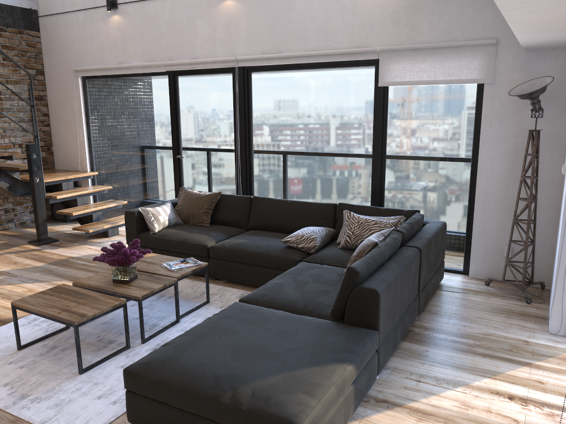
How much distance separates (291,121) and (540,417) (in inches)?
147

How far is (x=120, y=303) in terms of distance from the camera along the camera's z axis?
3.22m

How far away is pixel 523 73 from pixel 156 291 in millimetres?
3472

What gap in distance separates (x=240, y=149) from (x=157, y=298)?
2.18 meters

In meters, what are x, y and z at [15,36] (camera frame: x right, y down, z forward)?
(-3.58, -2.45, 6.56)

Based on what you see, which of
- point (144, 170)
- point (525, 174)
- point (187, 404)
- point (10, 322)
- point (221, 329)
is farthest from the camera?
point (144, 170)

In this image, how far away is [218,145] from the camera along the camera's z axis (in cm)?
589

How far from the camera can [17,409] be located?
8.73 ft

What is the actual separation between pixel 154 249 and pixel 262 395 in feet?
10.1

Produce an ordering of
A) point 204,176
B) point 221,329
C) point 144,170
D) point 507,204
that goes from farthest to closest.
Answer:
point 144,170
point 204,176
point 507,204
point 221,329

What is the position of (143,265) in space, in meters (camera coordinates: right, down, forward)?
(-1.13, 0.37, 3.99)

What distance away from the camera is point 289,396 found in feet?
6.99

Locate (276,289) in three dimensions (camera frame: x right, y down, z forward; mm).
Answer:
(-44, 481, 3363)

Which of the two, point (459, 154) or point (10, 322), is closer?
point (10, 322)

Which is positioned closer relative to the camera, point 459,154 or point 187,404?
point 187,404

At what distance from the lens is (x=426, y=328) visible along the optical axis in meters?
3.61

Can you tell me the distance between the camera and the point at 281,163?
552 centimetres

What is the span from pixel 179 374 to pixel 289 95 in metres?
3.68

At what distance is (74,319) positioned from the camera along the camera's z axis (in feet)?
9.71

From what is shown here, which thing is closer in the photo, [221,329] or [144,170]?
[221,329]

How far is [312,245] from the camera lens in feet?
13.9

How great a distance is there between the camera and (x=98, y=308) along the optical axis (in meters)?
3.13

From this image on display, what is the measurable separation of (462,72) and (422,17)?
24.5 inches
